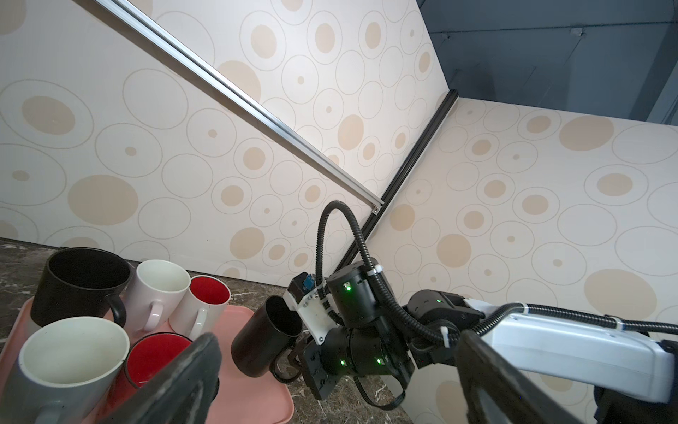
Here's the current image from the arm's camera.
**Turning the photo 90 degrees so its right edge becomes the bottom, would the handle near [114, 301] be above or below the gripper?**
Above

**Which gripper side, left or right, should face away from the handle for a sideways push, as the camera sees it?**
Right

